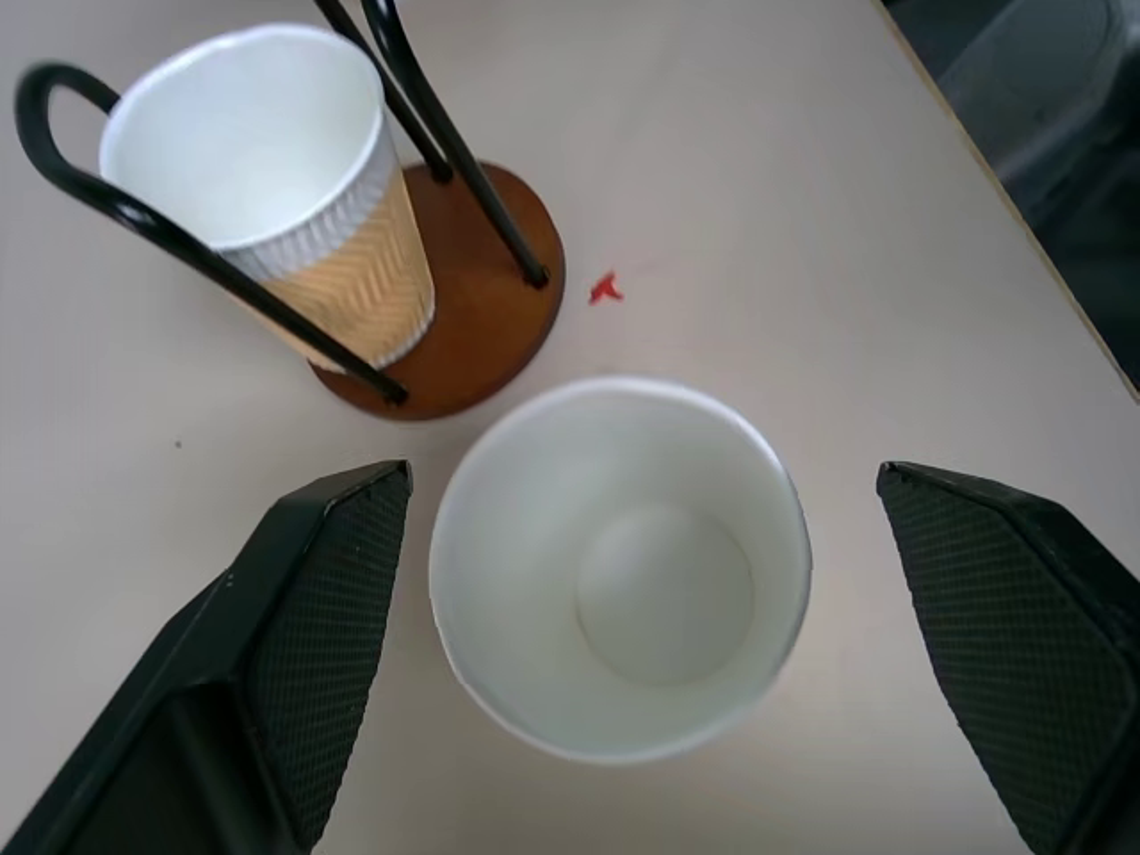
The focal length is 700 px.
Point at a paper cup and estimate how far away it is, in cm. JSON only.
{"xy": [618, 570], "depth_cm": 21.8}
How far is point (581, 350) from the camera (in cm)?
24.4
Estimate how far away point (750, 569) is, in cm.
20.4
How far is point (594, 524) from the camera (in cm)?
21.5
